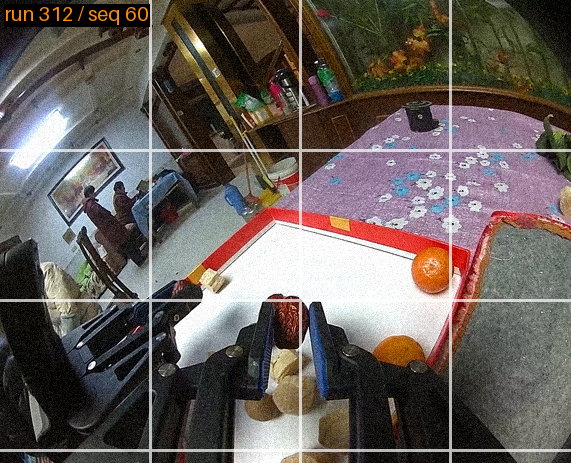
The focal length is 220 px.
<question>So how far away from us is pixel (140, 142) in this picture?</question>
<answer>3.77 m</answer>
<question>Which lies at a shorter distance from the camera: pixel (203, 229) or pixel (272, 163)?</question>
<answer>pixel (272, 163)</answer>
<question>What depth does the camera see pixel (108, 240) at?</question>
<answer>2.55 m</answer>
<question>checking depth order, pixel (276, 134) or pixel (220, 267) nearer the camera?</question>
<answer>pixel (220, 267)</answer>
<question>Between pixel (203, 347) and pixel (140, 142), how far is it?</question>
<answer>5.15 m</answer>
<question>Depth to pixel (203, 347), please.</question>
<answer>0.19 m</answer>
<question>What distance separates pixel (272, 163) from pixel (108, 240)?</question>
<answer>2.64 m</answer>
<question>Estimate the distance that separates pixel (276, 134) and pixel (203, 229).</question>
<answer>1.42 m</answer>
